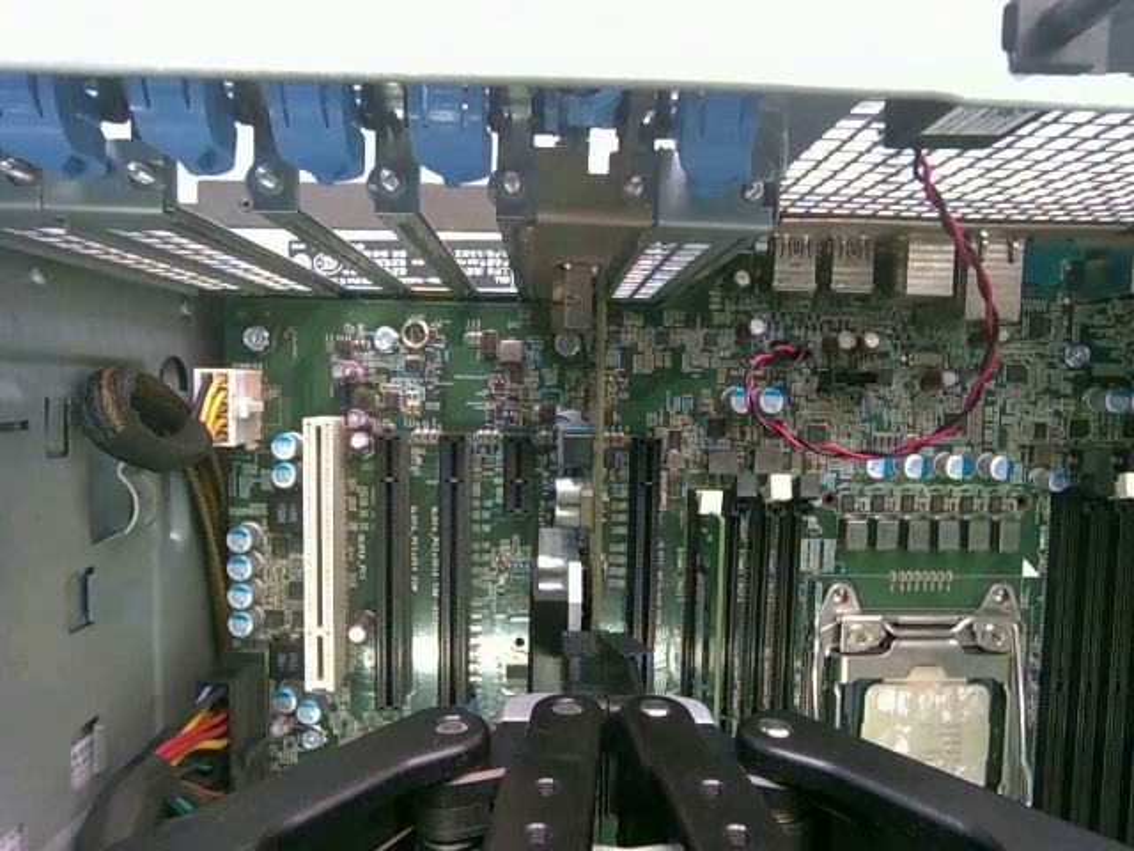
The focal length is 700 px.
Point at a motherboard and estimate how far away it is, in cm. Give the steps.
Position in the image: (458, 451)
Edges: (230, 511), (1052, 544)
Apparent size = √((1052 - 230)² + (544 - 511)²) = 823 px
Actual size ≈ 27.4 cm
Depth = focal length · actual size / apparent size = 700 · 27.4 / 823 = 23.3 cm
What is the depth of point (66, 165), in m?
0.108
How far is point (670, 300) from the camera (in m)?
0.225
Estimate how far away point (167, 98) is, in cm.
10.0
